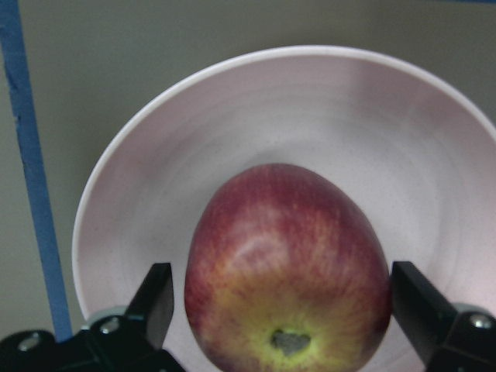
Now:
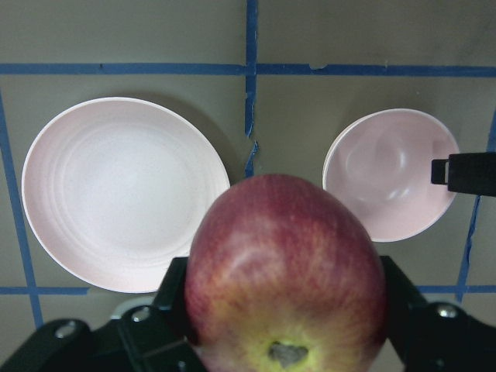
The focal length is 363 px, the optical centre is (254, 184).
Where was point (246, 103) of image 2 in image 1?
out of view
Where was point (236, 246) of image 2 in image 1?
moved
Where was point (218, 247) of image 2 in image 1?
moved
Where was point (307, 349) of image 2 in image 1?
moved
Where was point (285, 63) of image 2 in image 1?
out of view
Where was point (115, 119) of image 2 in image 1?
[286, 102]
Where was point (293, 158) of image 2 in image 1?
out of view
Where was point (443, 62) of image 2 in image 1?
out of view
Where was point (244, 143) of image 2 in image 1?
out of view
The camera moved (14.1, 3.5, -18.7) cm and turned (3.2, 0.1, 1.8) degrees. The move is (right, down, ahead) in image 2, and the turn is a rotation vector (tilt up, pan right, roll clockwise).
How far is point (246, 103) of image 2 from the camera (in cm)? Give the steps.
Match in image 1: out of view, so can't triangulate
Depth ≈ 34.4 cm
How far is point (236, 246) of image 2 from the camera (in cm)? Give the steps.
Match in image 1: it moved, so can't triangulate
Depth ≈ 11.2 cm
